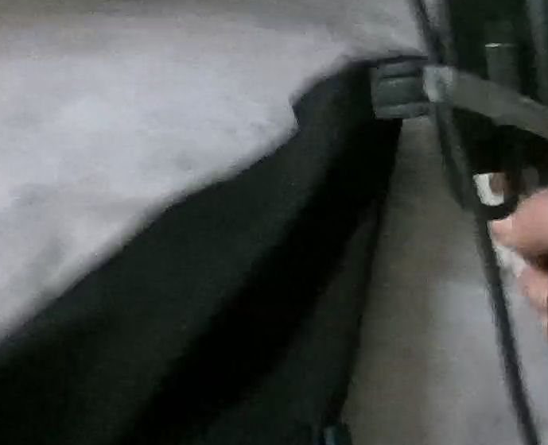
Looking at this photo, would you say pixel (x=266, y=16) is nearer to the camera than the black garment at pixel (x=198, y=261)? no
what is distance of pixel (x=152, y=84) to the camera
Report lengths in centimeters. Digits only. 33.3
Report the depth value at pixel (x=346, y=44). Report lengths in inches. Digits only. 15.2
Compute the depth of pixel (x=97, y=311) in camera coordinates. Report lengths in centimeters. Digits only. 18.8
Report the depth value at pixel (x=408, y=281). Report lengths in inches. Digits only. 8.6
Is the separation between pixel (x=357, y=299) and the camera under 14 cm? no
